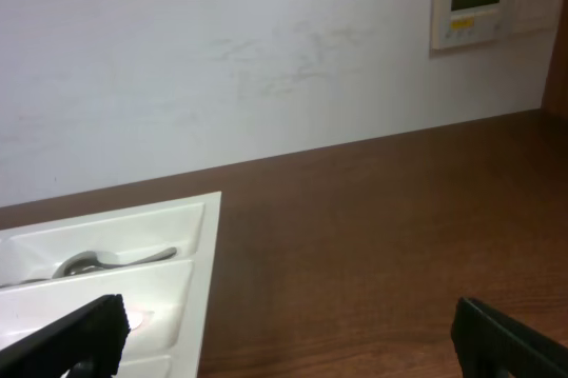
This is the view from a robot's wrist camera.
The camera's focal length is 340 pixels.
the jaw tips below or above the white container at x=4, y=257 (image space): below
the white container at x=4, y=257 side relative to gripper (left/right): left
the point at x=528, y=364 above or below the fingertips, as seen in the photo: below
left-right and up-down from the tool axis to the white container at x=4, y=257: 0.329 m left, 0.167 m down
